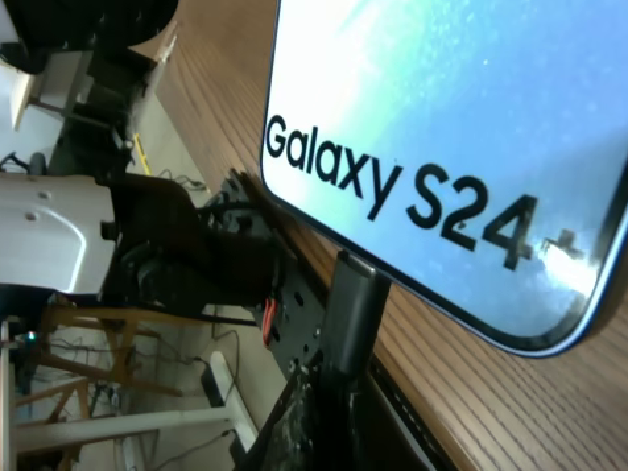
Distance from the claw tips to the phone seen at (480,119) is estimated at 0.066m.
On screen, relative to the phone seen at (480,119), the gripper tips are lower.
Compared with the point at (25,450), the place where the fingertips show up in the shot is higher.
